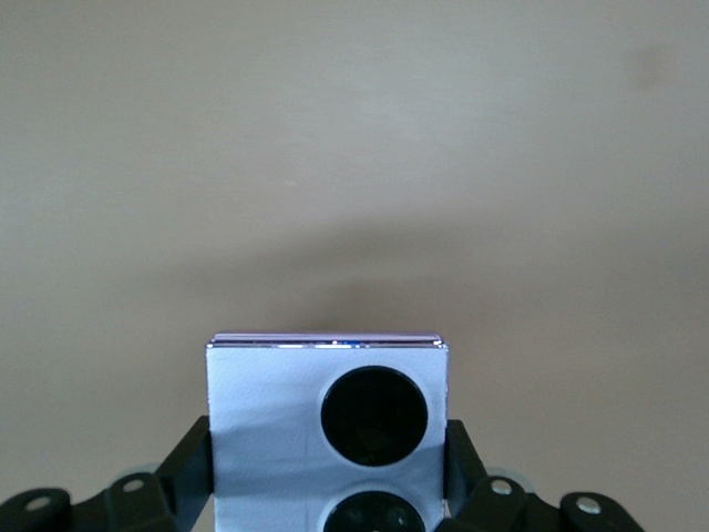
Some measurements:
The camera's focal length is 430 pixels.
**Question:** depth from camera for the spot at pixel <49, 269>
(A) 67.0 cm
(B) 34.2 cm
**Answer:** (B)

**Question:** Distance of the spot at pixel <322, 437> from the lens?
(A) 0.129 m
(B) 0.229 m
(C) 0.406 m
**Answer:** (A)

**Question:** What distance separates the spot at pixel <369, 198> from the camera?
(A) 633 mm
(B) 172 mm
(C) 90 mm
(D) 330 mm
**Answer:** (D)

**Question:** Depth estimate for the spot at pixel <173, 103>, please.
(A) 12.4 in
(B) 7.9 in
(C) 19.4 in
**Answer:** (A)

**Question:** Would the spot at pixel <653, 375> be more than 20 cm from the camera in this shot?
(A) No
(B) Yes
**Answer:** (B)

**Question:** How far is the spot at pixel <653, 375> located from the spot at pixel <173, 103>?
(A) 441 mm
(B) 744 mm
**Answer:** (A)

